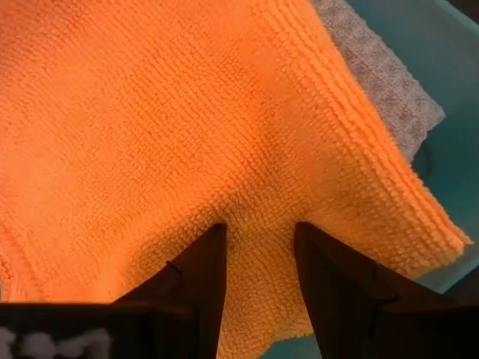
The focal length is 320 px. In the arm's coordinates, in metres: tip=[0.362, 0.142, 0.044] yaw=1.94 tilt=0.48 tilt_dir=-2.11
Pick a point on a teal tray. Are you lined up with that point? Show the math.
Teal tray: at (477, 120)
Where the gripper would land: (259, 235)
Offset right in the image: about 0.080 m
Offset up in the image: about 0.044 m
Image right, in the arm's axes = (cos(yaw), sin(yaw)) = (cos(1.94), sin(1.94)) = (-0.361, 0.933)
Image up, in the arm's axes = (-sin(yaw), cos(yaw)) = (-0.933, -0.361)
Move = offset right * image right + offset up * image up = 0.080 * (-0.361, 0.933) + 0.044 * (-0.933, -0.361) = (-0.070, 0.059) m
Goal = tip + move = (0.362, 0.142) + (-0.070, 0.059) = (0.292, 0.201) m
Length of the move = sqrt((-0.070)^2 + 0.059^2) = 0.092 m
Lined up (within 0.02 m)? 0.092 >= 0.02, so no
